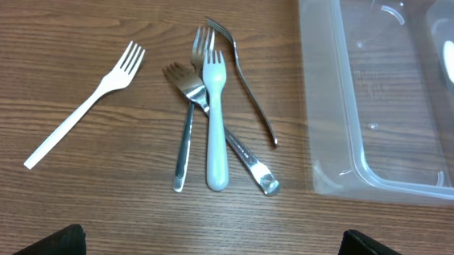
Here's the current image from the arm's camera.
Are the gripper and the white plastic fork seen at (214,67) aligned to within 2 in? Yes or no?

yes

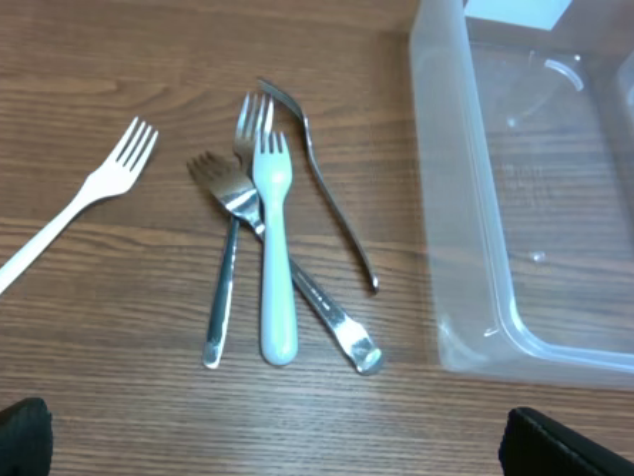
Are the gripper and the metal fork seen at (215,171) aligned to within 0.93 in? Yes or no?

no

